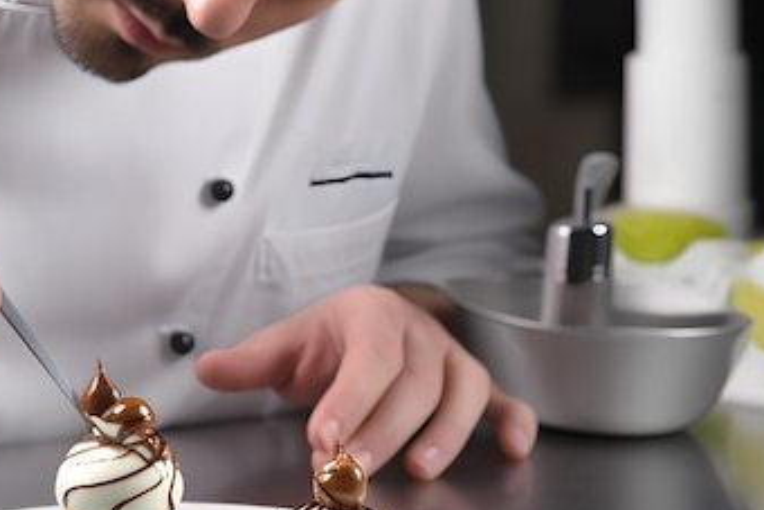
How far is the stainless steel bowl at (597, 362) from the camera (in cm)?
146.2
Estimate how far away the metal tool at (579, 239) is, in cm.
149.9
